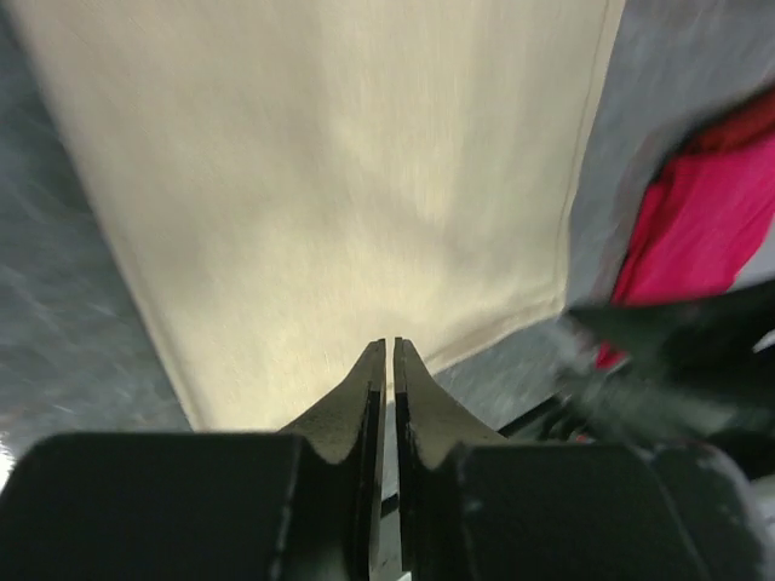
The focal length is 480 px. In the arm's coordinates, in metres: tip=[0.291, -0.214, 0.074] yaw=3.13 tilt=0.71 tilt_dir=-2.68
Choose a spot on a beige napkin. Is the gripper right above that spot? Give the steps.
Beige napkin: pixel (319, 178)
Going straight down, the gripper lands at: (288, 266)
Gap right in the image ≈ 0.018 m
Gap up in the image ≈ 0.033 m
Image right, in the arm's axes = (cos(yaw), sin(yaw)) = (cos(3.13), sin(3.13)) = (-1.000, 0.012)
Image up, in the arm's axes = (-sin(yaw), cos(yaw)) = (-0.012, -1.000)
Move = gap right × image right + gap up × image up = 0.018 × (-1.000, 0.012) + 0.033 × (-0.012, -1.000) = (-0.018, -0.033) m
Target = tip + move = (0.291, -0.214) + (-0.018, -0.033) = (0.273, -0.247) m
Length of the move = √((-0.018)² + (-0.033)²) = 0.038 m
Lined up (within 0.02 m)? 0.038 ≥ 0.02, so no
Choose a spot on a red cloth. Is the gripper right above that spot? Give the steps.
Red cloth: pixel (709, 206)
Going straight down, the gripper lands at: (288, 266)
Gap right in the image ≈ 0.362 m
Gap up in the image ≈ -0.057 m (measured in the arm's xy plane; from this camera angle, the point appears above the landing spot)
Image right, in the arm's axes = (cos(yaw), sin(yaw)) = (cos(3.13), sin(3.13)) = (-1.000, 0.012)
Image up, in the arm's axes = (-sin(yaw), cos(yaw)) = (-0.012, -1.000)
Move = gap right × image right + gap up × image up = 0.362 × (-1.000, 0.012) + (-0.057) × (-0.012, -1.000) = (-0.361, 0.061) m
Target = tip + move = (0.291, -0.214) + (-0.361, 0.061) = (-0.070, -0.153) m
Length of the move = √((-0.361)² + 0.061²) = 0.366 m
Lined up (within 0.02 m)? 0.366 ≥ 0.02, so no
